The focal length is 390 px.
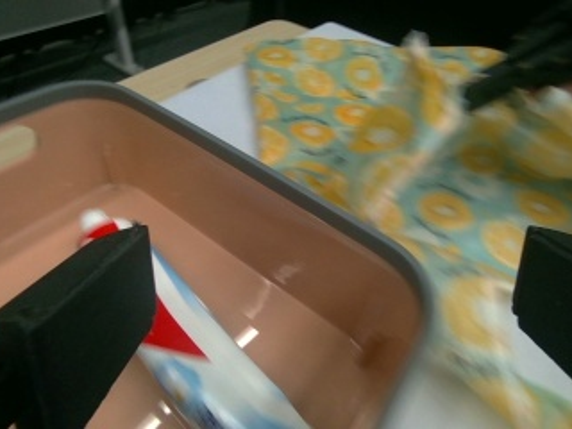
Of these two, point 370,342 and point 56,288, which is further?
point 370,342

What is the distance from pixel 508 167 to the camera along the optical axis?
34.9 cm

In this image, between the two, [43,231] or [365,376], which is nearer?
[365,376]

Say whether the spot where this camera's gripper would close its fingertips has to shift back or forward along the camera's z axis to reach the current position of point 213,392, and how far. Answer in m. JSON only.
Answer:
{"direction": "forward", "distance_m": 0.068}

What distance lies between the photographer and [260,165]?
21.9cm

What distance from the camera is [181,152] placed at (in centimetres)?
25.7

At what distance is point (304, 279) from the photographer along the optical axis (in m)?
0.24

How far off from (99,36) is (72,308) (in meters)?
2.35

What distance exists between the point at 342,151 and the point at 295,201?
166 millimetres

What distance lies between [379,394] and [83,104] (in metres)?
0.26

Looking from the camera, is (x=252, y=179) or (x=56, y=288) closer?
(x=56, y=288)

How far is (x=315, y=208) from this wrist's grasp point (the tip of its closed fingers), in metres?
0.09

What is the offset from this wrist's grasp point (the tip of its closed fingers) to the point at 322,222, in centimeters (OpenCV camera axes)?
(0.6, -0.3, 9.3)

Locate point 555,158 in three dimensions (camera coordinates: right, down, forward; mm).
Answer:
(224, -47, 313)

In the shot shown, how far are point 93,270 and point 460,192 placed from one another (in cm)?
33.7

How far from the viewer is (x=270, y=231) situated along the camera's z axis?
23.9 centimetres

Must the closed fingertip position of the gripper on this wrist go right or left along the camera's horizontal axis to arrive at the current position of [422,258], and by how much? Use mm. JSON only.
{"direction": "right", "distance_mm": 90}

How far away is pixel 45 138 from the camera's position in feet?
0.85

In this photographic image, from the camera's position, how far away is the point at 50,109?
0.826 ft

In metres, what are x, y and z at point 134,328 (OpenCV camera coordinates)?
(-0.031, 0.023, 0.080)

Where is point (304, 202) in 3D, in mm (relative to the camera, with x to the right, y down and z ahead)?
(10, -6, 208)

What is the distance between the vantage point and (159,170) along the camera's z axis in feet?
0.94

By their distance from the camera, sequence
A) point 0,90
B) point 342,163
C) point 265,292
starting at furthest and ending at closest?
1. point 0,90
2. point 342,163
3. point 265,292

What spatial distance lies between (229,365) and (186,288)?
54 mm

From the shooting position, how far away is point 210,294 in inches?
10.14

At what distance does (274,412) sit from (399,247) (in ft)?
0.31

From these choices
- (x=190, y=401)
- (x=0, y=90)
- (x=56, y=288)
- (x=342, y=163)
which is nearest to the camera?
(x=56, y=288)
